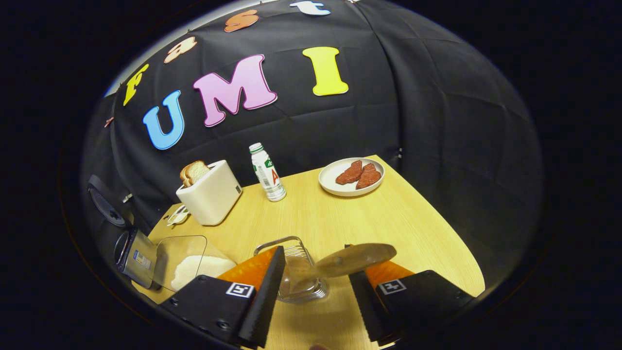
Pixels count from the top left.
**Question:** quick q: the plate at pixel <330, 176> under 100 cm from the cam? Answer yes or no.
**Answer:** yes

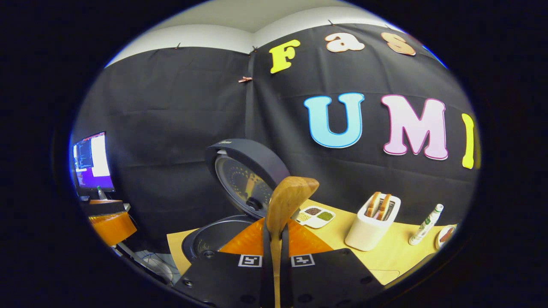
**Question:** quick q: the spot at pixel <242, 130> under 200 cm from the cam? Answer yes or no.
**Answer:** yes

